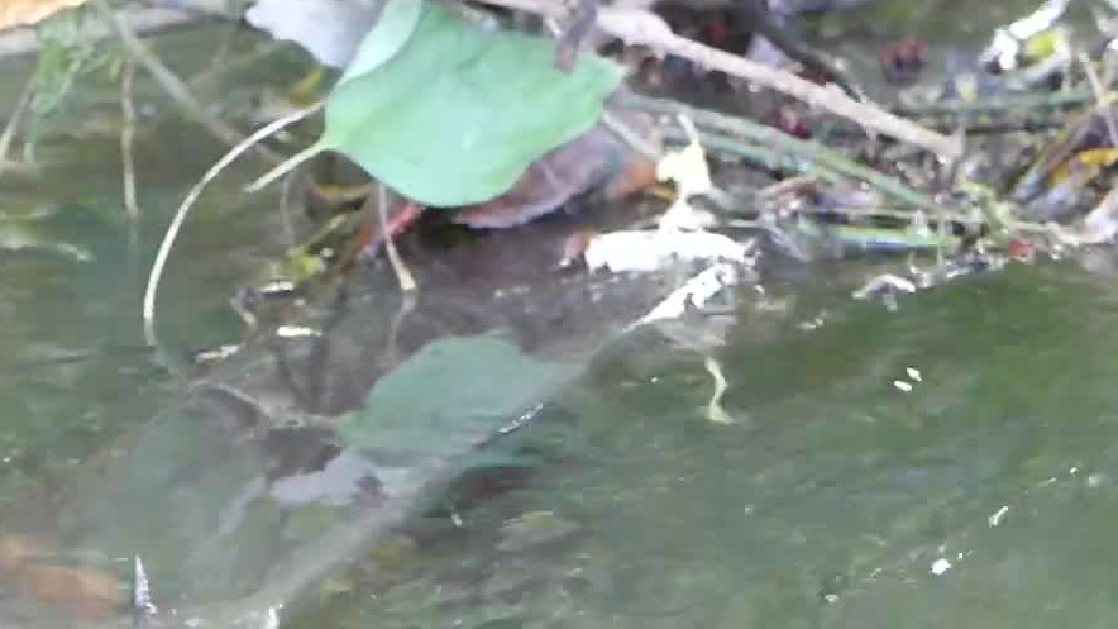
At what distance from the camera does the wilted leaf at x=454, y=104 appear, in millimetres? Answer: 832
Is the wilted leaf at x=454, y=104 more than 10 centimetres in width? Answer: No.
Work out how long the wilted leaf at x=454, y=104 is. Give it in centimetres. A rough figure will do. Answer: 9
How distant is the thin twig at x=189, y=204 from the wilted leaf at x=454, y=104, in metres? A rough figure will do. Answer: 0.08
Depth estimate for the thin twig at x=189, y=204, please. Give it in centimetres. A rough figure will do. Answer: 84
